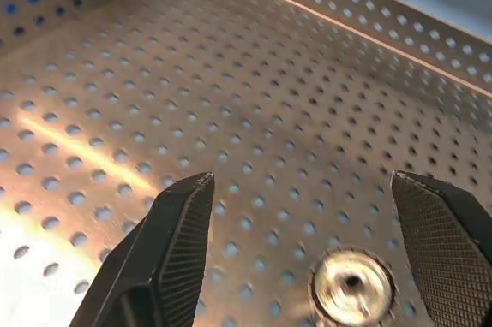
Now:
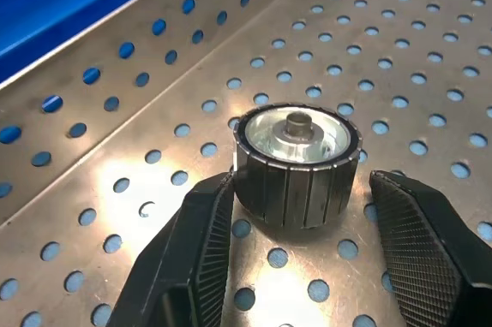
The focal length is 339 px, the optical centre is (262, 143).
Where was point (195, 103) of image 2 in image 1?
out of view
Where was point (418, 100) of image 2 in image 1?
[129, 123]
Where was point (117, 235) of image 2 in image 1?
out of view
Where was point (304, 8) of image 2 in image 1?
[59, 54]
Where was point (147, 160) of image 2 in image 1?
out of view
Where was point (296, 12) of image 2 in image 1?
[51, 56]
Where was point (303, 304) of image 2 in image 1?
[9, 257]
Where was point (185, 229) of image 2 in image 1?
on the gripper
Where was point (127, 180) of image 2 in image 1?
out of view
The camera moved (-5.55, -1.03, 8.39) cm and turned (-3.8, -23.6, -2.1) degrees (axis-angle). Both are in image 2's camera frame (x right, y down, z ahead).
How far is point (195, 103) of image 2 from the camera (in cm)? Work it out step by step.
Same point in image 1: out of view, so can't triangulate
Depth by eye ≈ 14.3 cm
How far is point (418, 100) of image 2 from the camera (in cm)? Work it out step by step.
Same point in image 1: (129, 123)
Lens distortion: small
With the camera's turn undone = (129, 123) rotated by (3.8, 23.6, 2.1) degrees = (276, 100)
Shift in x = 276 − 418 = -142 px
Pixels from centre = 276 − 262 = 14 px
Depth = (focal length × move right − pixels from centre × move ahead) / shift = (339 × (-5.55) − 14 × 8.39) / (-142) = (-1881.45 − 117.46) / (-142) = -1998.91 / (-142) = 14.1 cm
